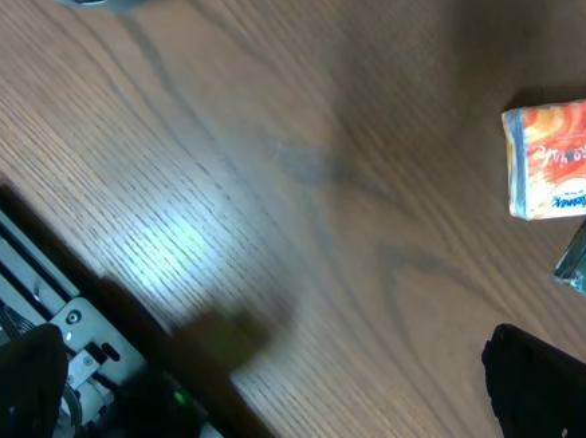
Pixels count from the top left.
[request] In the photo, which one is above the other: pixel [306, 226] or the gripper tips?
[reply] pixel [306, 226]
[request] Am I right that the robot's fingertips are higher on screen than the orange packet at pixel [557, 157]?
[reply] no
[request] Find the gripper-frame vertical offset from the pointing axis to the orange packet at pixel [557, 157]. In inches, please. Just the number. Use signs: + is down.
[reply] +1.0
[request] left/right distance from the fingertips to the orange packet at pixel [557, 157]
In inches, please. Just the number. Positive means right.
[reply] +7.1
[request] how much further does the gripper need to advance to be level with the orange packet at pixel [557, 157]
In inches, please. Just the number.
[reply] 7.3
